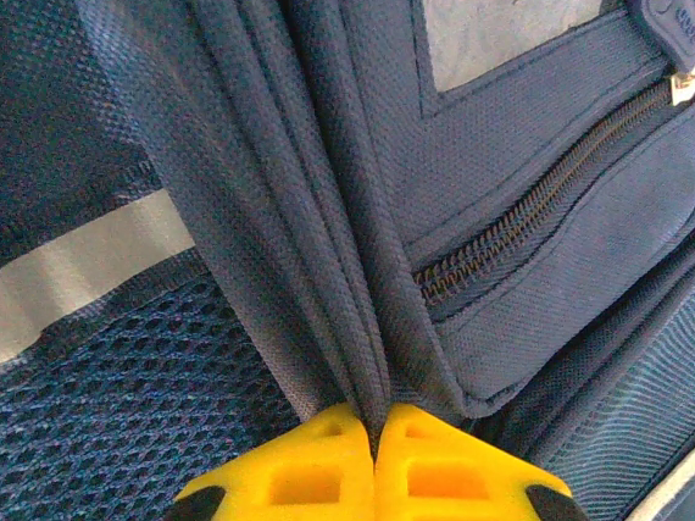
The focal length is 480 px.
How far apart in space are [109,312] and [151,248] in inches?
0.57

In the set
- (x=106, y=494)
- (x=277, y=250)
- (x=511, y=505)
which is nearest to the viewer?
(x=511, y=505)

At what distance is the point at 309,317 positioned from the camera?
3.33 inches

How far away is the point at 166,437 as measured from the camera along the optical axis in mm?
105

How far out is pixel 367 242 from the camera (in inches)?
3.38

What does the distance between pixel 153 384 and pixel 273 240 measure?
0.046m

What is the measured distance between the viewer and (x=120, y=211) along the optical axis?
0.090 metres

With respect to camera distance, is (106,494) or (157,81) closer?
(157,81)

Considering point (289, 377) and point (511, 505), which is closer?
point (511, 505)

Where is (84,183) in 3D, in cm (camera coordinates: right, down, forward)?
(-4.7, -1.4, 8.7)

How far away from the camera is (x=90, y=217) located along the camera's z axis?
0.089m

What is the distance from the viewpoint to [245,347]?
0.109m

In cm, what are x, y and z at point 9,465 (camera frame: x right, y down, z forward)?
(-6.3, 3.8, 9.0)

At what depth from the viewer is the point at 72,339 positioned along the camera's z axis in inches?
3.54

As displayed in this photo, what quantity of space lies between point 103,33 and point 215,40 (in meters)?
0.017

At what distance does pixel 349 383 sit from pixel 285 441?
0.64 inches

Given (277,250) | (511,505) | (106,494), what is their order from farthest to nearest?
(106,494) > (277,250) > (511,505)

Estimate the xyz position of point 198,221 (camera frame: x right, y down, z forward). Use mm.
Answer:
(-25, -7, 80)

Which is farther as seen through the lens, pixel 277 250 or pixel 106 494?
pixel 106 494

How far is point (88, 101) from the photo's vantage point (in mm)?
84

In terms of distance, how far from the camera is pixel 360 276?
85mm

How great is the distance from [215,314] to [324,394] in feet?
0.097

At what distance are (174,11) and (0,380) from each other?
69mm
